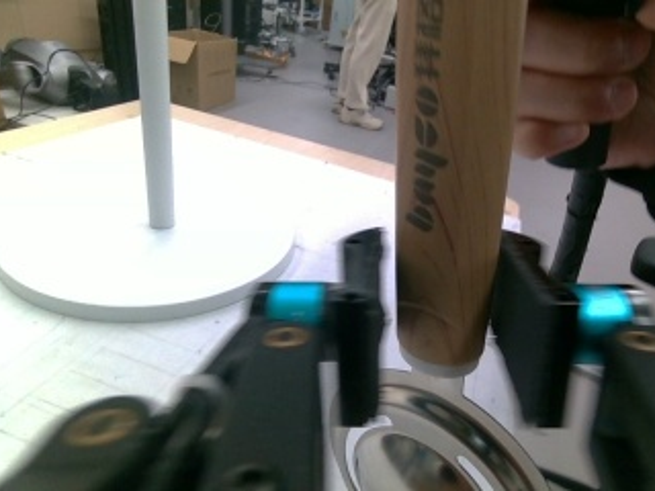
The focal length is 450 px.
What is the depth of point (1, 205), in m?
0.353
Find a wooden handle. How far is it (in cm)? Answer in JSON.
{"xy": [459, 35], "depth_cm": 7.3}
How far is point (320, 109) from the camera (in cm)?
304.3
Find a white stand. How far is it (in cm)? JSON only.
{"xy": [101, 269], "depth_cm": 29.6}
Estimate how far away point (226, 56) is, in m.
2.626
